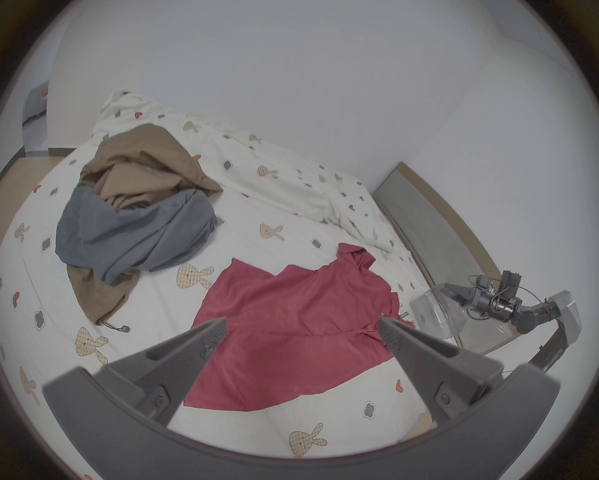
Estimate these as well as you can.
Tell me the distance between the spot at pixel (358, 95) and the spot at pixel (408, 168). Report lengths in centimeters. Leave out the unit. 74.9
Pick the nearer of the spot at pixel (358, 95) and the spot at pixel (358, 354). spot at pixel (358, 354)
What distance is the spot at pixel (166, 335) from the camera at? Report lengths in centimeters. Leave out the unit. 20.7
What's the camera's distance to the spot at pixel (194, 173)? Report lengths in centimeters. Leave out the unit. 32.8
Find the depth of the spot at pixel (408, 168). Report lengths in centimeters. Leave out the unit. 113.8
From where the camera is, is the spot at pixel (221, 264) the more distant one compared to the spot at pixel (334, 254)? No
